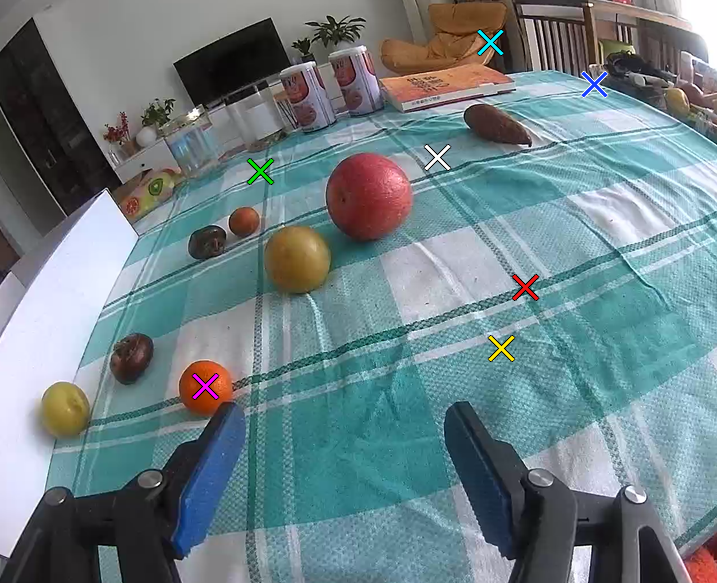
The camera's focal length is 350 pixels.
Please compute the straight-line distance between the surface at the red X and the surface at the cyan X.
Around 1.951 m, point to point.

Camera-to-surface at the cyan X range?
Roughly 1.462 m.

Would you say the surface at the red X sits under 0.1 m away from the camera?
No.

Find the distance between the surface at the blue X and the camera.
The surface at the blue X sits about 0.458 m away.

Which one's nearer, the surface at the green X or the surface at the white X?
The surface at the white X is nearer.

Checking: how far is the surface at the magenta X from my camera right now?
Maybe 0.185 m.

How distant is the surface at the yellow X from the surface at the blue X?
I'd say 0.618 m.

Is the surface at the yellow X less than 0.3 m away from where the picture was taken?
Yes.

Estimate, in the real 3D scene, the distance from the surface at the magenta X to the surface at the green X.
Looks like 0.373 m.

